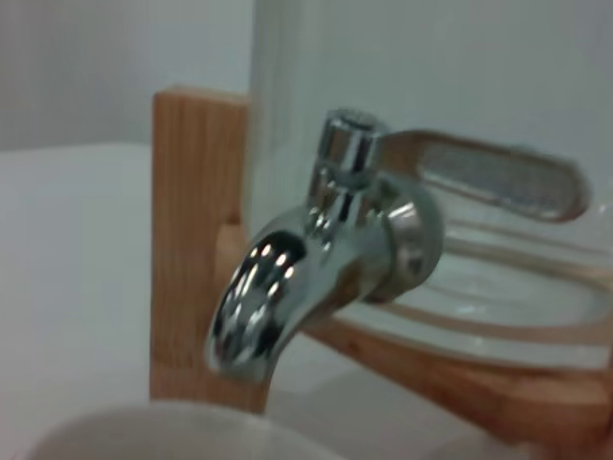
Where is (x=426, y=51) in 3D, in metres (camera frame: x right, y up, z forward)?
(0.029, 0.043, 0.199)

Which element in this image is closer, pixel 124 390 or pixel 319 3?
pixel 319 3

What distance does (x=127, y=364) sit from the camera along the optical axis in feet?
1.259

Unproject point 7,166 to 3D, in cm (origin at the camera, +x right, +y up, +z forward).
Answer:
(-23.2, 4.9, 64.0)

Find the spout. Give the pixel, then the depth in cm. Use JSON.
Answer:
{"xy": [309, 254], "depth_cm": 17.3}

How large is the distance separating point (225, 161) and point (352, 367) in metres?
0.169

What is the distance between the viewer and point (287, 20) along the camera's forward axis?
21.6 centimetres

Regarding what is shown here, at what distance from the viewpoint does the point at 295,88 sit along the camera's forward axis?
8.59 inches

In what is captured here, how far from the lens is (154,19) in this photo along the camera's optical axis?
0.651 metres

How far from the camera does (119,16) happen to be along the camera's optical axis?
0.687 meters

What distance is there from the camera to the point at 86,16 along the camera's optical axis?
0.724 metres

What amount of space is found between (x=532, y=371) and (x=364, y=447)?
151mm

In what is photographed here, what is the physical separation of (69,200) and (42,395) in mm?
257

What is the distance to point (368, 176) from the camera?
17.4cm

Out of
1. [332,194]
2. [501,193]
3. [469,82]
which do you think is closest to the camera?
[501,193]

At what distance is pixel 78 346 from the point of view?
39.6cm

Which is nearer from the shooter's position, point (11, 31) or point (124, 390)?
point (124, 390)

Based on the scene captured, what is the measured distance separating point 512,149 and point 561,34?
2.28 inches
